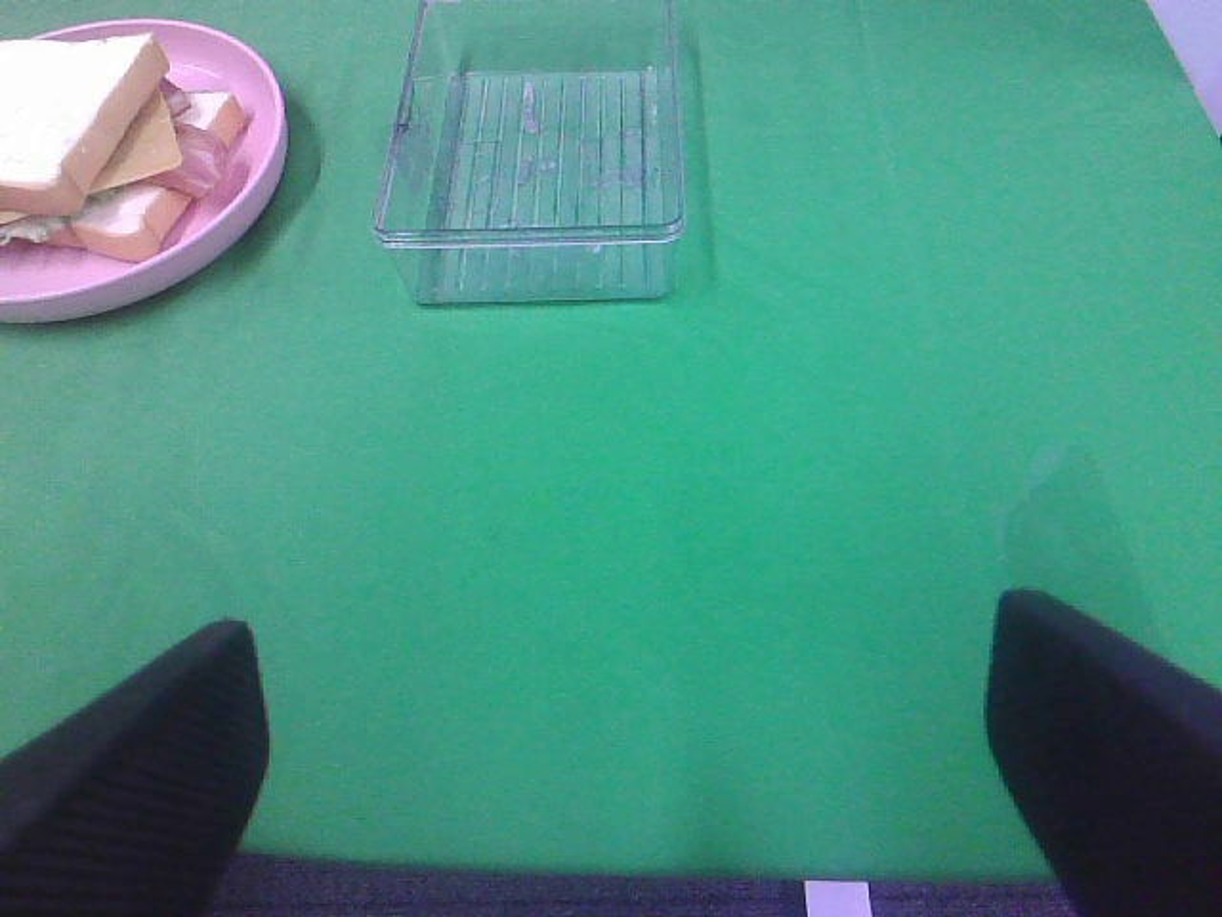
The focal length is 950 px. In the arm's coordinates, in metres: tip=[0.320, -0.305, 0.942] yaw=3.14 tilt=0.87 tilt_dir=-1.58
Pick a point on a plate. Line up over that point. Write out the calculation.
Plate: pixel (48, 285)
Where the gripper would land: (589, 842)
Offset right in the image ≈ -0.250 m
Offset up in the image ≈ 0.243 m
Image right, in the arm's axes = (cos(yaw), sin(yaw)) = (cos(3.14), sin(3.14)) = (-1.000, 0.002)
Image up, in the arm's axes = (-sin(yaw), cos(yaw)) = (-0.002, -1.000)
Move = offset right * image right + offset up * image up = -0.250 * (-1.000, 0.002) + 0.243 * (-0.002, -1.000) = (0.250, -0.243) m
Target = tip + move = (0.320, -0.305) + (0.250, -0.243) = (0.570, -0.548) m
Distance to move = sqrt(0.250^2 + (-0.243)^2) = 0.349 m
Lined up already (within 0.02 m)? 0.349 >= 0.02, so no
